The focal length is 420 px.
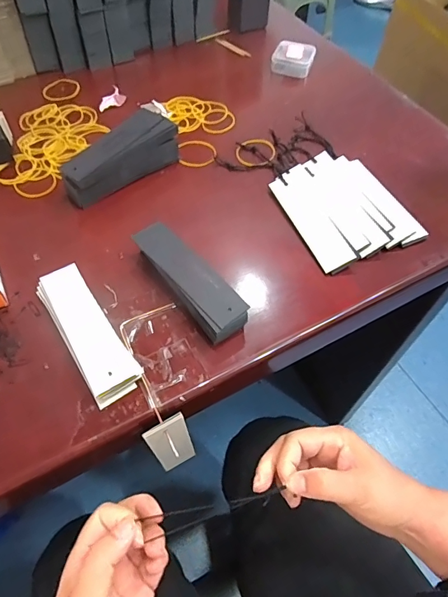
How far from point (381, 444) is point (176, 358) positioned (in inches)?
34.03

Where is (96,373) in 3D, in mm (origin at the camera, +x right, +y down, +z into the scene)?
(-97, 57, 323)

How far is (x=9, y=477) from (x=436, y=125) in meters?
0.586

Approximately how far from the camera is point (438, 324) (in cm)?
121.9

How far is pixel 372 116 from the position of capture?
0.535 m

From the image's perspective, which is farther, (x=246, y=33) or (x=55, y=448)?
(x=246, y=33)

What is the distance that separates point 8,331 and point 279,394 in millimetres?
813

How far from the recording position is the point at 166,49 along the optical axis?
63.2 cm

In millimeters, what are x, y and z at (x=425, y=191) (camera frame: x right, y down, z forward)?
(215, -114, 451)

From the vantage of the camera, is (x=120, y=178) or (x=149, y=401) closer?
(x=149, y=401)

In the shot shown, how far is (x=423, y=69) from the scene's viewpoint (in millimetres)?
1452

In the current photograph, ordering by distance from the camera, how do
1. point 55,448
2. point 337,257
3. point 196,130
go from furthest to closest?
point 196,130, point 337,257, point 55,448

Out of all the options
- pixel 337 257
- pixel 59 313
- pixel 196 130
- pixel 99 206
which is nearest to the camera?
pixel 59 313

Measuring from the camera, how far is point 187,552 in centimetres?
91.5

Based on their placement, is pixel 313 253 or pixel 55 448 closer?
pixel 55 448

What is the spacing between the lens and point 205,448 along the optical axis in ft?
3.346

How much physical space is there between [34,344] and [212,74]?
522 mm

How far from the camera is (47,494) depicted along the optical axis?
919 millimetres

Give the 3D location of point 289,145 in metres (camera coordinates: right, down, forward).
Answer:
(0.078, -0.182, 0.504)

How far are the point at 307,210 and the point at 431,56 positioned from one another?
1348 millimetres

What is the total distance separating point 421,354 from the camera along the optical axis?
46.01 inches

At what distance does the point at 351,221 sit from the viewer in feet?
1.376

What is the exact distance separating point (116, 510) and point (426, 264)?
1.135 feet
